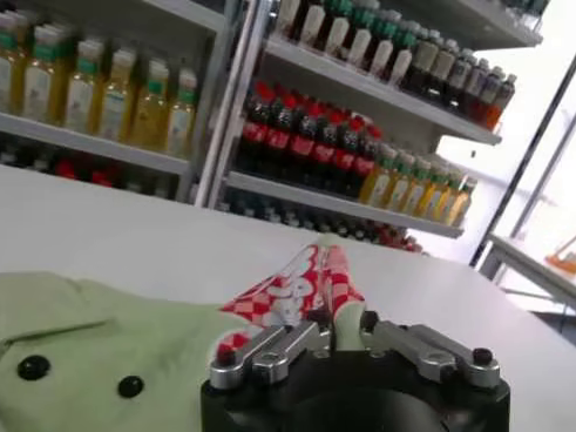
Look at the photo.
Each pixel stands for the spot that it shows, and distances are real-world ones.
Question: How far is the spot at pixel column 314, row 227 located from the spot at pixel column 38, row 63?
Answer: ~87.3 cm

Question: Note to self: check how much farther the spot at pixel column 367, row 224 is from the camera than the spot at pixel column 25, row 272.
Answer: ~115.1 cm

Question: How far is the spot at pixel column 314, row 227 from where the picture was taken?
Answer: ~135.5 cm

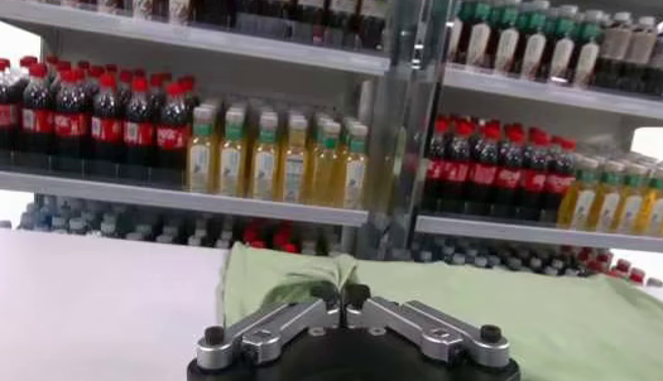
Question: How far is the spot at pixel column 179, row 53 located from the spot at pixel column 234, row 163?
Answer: ~45.6 cm

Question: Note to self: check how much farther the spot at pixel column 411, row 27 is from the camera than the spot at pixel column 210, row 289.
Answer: ~48.2 cm

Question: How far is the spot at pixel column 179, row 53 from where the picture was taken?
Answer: ~117.2 cm

